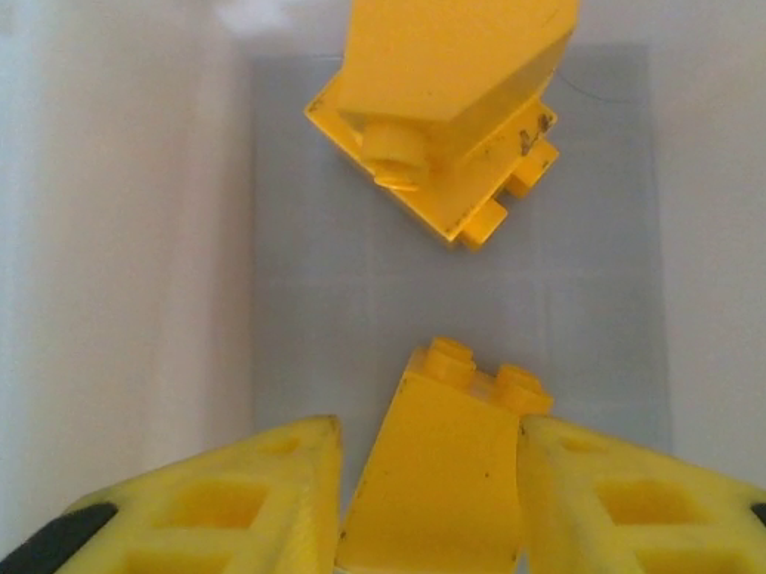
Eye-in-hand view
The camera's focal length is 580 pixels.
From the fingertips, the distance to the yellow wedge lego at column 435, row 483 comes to 1.5 centimeters.
